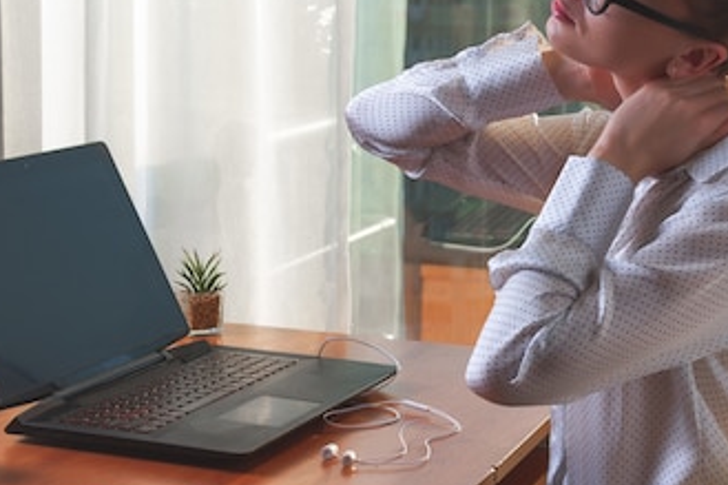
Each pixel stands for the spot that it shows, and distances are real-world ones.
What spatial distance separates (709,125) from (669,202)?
78 mm

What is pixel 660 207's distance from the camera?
1517 mm

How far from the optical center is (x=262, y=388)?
1.78m

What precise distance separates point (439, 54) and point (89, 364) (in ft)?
2.97

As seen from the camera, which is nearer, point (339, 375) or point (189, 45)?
point (339, 375)

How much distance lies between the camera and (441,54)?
2468mm

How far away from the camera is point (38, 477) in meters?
1.55

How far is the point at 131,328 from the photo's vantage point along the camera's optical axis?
6.00ft

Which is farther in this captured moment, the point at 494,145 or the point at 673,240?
the point at 494,145

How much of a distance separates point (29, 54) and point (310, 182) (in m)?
0.48

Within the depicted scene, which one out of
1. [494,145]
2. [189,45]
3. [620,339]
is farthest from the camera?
[189,45]

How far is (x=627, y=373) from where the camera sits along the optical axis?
142 cm

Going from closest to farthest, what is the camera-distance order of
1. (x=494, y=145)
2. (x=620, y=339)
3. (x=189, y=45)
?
1. (x=620, y=339)
2. (x=494, y=145)
3. (x=189, y=45)

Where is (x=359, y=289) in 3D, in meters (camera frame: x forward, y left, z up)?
(2.54, 0.01, -0.07)

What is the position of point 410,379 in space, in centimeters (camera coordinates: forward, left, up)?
(189, -5, -15)

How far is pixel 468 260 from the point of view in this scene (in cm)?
252

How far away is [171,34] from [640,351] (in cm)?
127

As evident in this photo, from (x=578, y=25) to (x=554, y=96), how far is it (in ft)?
0.64

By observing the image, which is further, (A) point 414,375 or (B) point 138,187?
(B) point 138,187

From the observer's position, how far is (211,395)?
1746 millimetres

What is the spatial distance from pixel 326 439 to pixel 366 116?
1.18 ft

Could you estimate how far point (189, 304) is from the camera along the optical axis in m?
2.06

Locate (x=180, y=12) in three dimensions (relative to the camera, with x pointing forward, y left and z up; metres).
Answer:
(2.50, 0.27, 0.33)
